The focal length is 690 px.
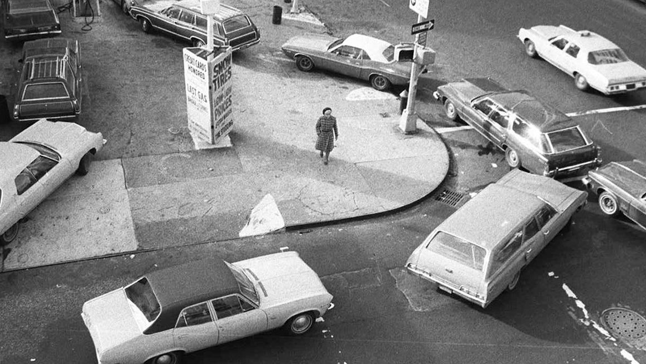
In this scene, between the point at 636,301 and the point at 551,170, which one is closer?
the point at 636,301

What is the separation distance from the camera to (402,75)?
20876 mm

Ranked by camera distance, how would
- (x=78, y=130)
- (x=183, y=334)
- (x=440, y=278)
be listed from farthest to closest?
(x=78, y=130) → (x=440, y=278) → (x=183, y=334)

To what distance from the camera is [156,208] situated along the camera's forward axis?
605 inches

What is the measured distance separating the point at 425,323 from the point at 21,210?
8.41 m

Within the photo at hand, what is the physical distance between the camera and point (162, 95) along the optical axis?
20.1 meters

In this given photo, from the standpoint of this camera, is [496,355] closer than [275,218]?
Yes

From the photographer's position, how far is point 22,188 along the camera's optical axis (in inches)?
548

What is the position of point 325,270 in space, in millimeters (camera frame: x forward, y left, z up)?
(14010, -40, -1796)

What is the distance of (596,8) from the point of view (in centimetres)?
2920

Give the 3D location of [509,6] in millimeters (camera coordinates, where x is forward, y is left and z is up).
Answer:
(28479, -7304, 6865)

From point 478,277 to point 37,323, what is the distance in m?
8.02

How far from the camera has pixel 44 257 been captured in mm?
13621

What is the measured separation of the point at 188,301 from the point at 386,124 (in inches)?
399

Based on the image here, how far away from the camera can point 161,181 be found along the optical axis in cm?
1630

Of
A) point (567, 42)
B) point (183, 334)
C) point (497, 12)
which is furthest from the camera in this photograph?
point (497, 12)

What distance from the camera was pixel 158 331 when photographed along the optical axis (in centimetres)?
1077

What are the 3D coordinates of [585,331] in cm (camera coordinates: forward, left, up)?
(1298, -480, -275)

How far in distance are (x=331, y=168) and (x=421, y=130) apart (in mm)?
3431

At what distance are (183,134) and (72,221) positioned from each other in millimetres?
4458

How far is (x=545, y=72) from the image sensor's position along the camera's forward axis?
23132 mm

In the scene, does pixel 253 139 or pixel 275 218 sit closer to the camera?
pixel 275 218

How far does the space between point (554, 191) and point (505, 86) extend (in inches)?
294
